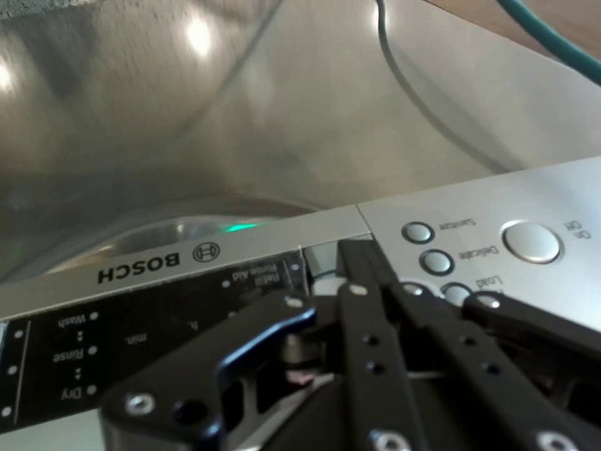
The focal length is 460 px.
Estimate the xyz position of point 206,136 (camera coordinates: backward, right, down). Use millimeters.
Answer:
(-314, -65, -61)

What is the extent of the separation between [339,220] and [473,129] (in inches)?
5.49

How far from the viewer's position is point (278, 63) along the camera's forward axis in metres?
0.41

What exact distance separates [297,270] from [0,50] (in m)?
0.57

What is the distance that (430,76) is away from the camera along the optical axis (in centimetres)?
35.9

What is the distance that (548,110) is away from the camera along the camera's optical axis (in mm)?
300

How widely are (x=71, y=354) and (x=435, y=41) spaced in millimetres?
386

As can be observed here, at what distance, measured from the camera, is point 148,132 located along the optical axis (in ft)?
1.07

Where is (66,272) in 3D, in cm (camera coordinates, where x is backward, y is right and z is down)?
(-18.8, -9.9, 2.0)

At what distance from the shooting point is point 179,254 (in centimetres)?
19.1

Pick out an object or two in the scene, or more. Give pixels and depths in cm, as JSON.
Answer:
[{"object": "black display", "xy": [145, 332], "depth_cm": 16.7}]

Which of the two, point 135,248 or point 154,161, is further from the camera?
point 154,161

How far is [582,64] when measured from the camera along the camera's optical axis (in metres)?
0.23

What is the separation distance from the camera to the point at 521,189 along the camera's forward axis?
214mm

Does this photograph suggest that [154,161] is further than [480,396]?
Yes

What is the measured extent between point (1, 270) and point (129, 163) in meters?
0.10

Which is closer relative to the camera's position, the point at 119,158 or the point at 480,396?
the point at 480,396

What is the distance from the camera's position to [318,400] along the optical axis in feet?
0.29
